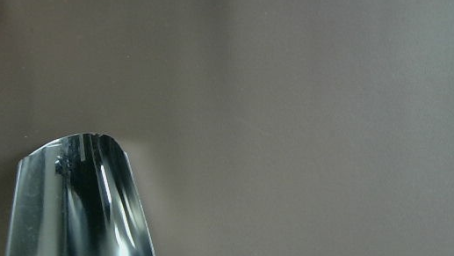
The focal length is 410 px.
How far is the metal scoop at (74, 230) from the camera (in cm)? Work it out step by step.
Actual size ≈ 8.4 cm
Endpoints: (10, 230), (147, 230)
Size in pixels = 147 − 10 = 137 px
Distance from the camera = focal length × actual size ÷ size in pixels = 410 × 8.4 ÷ 137 = 25.1 cm
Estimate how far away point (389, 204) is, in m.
0.277
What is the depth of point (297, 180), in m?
0.276
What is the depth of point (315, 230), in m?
0.278
